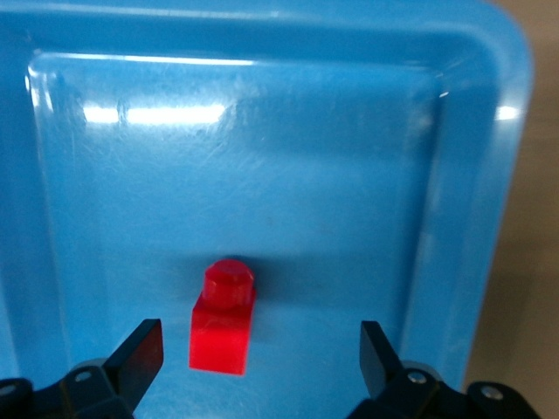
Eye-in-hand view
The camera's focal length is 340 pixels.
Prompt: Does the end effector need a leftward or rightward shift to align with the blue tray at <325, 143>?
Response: right

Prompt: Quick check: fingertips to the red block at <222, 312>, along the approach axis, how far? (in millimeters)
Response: 13 mm

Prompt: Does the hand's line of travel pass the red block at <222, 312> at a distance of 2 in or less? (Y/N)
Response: Y

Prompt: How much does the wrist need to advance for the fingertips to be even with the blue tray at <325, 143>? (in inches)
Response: 1.0 in

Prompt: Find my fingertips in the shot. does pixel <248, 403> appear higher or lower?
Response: lower

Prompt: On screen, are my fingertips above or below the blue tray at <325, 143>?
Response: below

